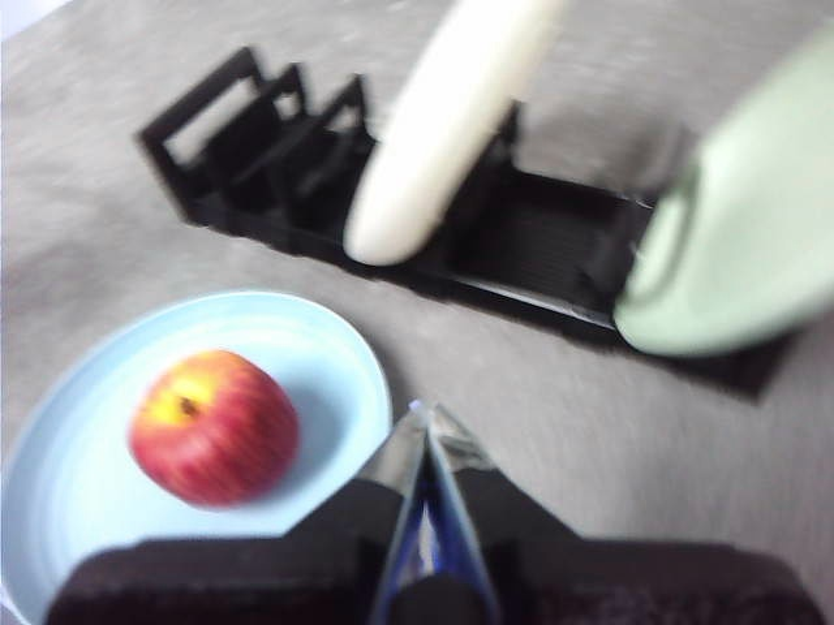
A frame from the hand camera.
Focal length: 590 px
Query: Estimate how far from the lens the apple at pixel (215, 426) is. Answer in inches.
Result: The camera is 10 in from the apple at pixel (215, 426).
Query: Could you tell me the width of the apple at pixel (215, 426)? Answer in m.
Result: It's about 0.07 m across.
